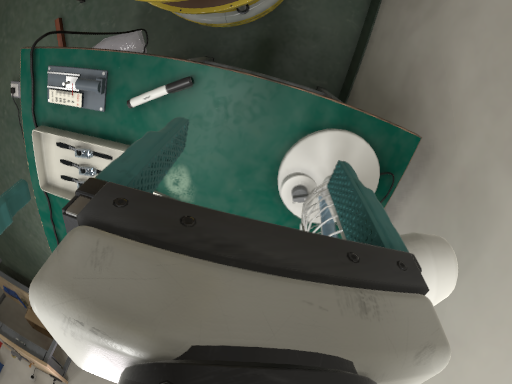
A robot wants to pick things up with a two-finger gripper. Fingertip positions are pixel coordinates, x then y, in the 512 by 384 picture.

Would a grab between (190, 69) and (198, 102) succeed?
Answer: No

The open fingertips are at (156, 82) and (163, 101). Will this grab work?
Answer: Yes

